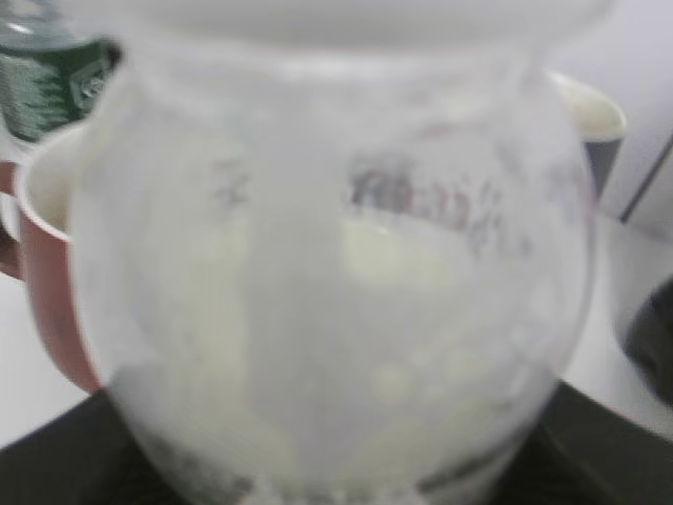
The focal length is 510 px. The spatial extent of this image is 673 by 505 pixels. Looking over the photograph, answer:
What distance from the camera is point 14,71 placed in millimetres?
249

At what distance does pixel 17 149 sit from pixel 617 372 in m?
0.334

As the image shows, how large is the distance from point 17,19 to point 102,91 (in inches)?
2.02

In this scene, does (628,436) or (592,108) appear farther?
(592,108)

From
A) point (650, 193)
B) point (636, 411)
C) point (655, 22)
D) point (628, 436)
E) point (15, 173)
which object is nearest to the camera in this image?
point (628, 436)

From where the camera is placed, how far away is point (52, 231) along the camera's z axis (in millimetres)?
153

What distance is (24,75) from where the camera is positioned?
0.821ft

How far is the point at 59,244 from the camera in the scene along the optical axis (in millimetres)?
153

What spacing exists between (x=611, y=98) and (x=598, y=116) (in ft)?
0.149

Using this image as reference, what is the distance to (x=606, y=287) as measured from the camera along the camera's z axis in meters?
0.296

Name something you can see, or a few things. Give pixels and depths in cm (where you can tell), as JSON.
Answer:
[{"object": "milk", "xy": [337, 285]}, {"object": "dark red mug", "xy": [42, 264], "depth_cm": 16.1}]

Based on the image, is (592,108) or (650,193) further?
(650,193)

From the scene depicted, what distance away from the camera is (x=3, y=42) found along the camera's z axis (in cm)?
24.1

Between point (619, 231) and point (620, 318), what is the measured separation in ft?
0.272

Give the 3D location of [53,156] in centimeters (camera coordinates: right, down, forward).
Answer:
(-10.0, -2.7, 18.3)

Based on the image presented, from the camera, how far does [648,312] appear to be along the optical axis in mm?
249

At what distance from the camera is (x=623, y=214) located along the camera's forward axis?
13.79 inches

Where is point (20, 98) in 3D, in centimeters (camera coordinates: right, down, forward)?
(-15.9, -6.7, 25.9)
